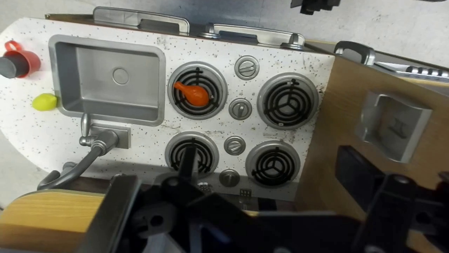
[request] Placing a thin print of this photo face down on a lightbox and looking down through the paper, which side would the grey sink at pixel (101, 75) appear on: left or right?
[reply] right
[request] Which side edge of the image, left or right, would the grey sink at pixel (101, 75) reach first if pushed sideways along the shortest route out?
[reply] left
